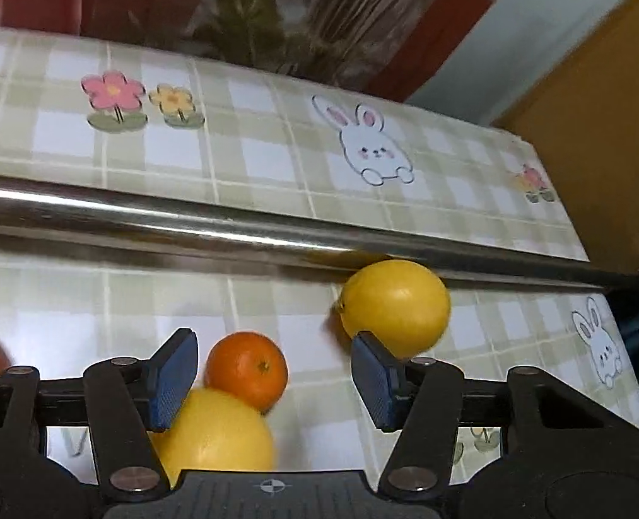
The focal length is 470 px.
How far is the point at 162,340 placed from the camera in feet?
0.690

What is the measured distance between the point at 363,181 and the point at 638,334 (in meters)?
0.588

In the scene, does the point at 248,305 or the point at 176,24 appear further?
the point at 176,24

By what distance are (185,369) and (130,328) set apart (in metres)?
0.086

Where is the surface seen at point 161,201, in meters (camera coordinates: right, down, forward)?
(-0.074, -0.027, 0.213)

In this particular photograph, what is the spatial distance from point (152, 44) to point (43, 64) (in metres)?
0.278

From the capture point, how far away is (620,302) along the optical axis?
2.124 feet

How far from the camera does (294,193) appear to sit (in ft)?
0.989

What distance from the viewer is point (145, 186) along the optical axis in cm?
24.4

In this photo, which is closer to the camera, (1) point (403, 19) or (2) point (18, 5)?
(2) point (18, 5)

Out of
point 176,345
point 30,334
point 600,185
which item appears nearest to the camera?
point 176,345

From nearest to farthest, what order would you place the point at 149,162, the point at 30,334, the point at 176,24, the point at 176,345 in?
the point at 176,345
the point at 30,334
the point at 149,162
the point at 176,24

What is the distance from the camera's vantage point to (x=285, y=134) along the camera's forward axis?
0.326 meters

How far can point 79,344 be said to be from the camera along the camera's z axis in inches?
7.37

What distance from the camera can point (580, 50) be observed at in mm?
491

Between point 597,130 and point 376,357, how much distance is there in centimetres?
56.1

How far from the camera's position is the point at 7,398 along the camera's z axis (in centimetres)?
8.0

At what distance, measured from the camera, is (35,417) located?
7.5 cm

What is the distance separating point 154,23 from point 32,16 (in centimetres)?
14.2

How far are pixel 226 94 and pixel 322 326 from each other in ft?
0.576

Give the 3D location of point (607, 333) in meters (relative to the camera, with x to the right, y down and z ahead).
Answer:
(0.321, 0.086, 0.450)

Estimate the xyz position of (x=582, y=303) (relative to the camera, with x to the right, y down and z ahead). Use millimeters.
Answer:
(282, 50, 447)

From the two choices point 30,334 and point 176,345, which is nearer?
point 176,345
